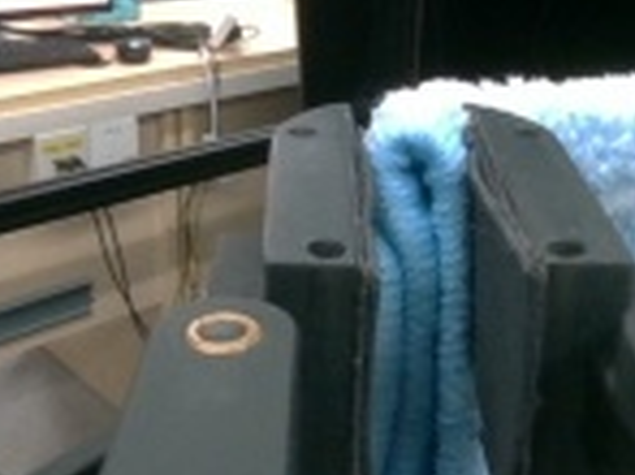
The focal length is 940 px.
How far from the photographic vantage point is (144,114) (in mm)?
1466

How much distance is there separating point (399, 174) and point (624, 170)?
0.041m

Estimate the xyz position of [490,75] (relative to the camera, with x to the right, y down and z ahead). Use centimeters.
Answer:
(26.4, -25.0, 141.9)

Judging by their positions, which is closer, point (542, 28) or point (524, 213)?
point (524, 213)

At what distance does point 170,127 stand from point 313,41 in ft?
1.049

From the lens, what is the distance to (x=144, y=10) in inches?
75.83

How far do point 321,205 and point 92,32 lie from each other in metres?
1.668

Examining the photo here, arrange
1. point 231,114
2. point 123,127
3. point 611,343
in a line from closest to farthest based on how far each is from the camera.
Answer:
point 611,343, point 123,127, point 231,114

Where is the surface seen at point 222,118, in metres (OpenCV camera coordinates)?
(-0.161, -0.205, 1.585)

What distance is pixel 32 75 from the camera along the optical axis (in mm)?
1462

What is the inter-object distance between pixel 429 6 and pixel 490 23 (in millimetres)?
120

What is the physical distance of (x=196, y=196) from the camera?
161.2 cm

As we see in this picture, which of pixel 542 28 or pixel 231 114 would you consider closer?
pixel 542 28

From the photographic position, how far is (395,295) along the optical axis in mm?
97

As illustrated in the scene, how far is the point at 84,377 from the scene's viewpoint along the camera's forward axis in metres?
2.018

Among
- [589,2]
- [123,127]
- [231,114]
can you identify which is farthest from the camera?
[231,114]

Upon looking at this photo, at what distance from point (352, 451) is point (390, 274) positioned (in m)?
0.021

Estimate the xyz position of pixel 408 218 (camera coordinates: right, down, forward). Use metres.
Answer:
(0.009, -0.002, 0.098)

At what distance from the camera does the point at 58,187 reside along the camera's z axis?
3.450 feet

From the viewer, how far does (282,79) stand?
1.635 metres

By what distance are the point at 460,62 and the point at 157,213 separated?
0.558 meters

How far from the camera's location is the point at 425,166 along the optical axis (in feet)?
0.330

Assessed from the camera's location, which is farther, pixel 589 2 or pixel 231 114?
pixel 231 114
